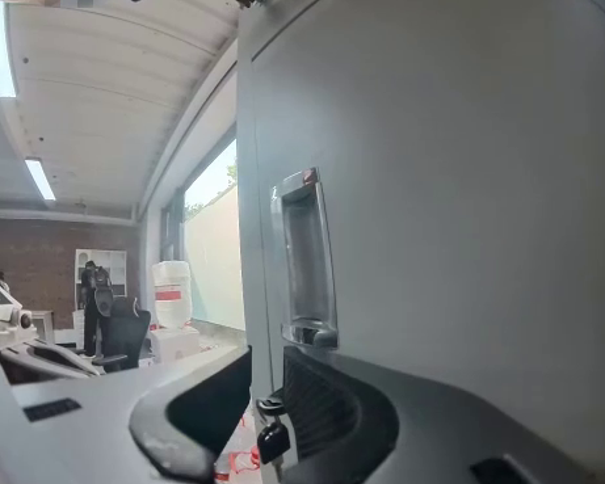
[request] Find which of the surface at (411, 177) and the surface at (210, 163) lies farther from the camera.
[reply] The surface at (210, 163).
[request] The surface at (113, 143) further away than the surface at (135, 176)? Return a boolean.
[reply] False
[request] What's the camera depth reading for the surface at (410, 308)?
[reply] ~0.08 meters.
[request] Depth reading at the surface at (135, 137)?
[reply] ~1.64 meters.
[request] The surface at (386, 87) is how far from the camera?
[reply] ~0.09 meters.
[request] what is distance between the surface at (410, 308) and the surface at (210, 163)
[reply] ~2.38 meters.
